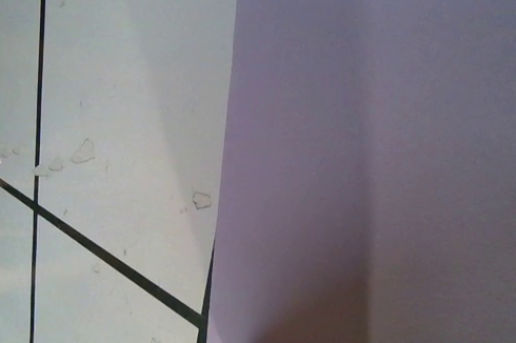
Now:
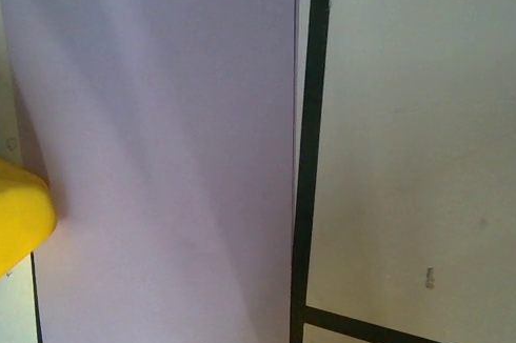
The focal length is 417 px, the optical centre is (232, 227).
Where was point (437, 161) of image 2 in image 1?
out of view
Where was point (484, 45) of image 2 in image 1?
out of view
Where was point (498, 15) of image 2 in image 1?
out of view
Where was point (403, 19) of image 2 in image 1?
out of view
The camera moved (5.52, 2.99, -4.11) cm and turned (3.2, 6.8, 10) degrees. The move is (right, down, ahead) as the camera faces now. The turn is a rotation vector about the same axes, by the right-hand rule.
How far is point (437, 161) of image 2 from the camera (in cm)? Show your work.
Same point in image 1: out of view, so can't triangulate
Depth by eye ≈ 6.9 cm
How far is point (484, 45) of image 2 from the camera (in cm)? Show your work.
Same point in image 1: out of view, so can't triangulate
Depth by eye ≈ 6.3 cm
